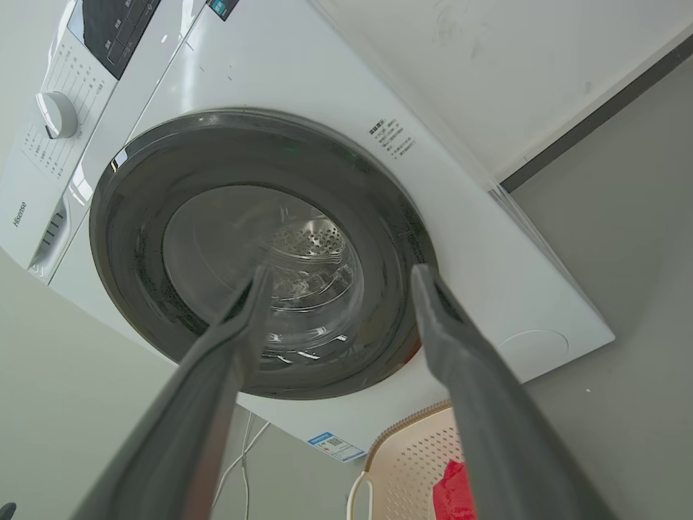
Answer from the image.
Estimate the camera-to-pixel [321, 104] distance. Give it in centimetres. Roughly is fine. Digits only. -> 39
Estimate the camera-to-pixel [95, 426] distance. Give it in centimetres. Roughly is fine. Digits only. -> 105
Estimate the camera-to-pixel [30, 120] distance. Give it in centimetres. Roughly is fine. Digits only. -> 43
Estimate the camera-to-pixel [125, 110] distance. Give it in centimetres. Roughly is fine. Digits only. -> 41
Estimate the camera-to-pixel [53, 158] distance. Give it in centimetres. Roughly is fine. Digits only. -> 46
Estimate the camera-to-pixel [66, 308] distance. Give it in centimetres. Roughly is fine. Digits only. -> 117
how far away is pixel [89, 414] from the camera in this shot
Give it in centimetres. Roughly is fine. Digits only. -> 106
